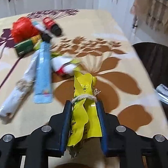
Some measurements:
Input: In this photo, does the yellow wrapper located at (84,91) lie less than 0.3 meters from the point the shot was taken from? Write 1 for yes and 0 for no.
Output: 1
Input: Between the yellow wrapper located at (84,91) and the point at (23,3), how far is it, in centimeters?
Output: 114.5 centimeters.
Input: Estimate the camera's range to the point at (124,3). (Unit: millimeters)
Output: 682 millimeters.
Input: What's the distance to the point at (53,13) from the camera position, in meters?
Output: 0.343 meters.
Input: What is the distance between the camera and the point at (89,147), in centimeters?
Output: 11.8 centimeters.
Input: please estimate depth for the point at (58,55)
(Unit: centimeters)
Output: 18.3 centimeters.
